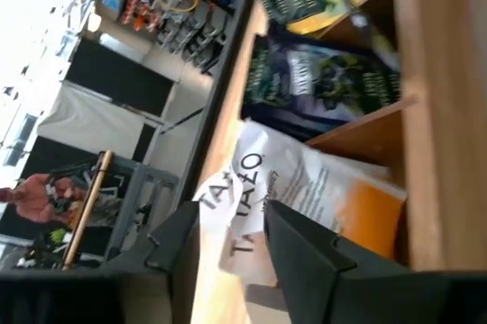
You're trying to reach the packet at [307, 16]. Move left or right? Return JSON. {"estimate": "right"}
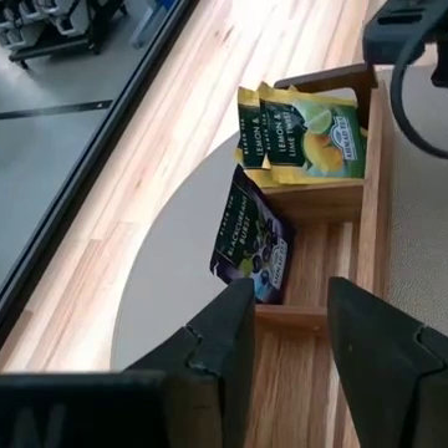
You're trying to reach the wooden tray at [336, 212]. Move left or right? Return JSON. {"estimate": "right"}
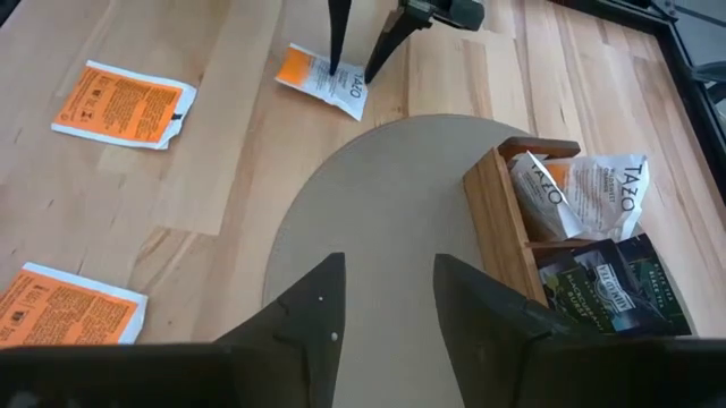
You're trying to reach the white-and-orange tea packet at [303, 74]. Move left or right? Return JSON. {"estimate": "left"}
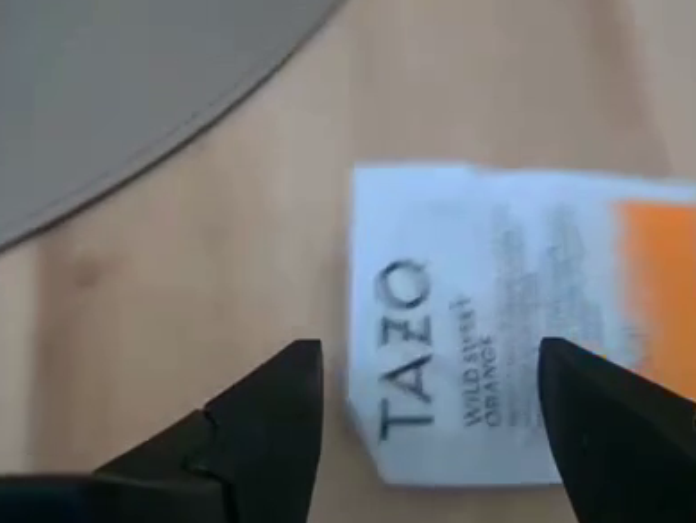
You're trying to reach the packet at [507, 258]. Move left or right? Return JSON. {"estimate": "right"}
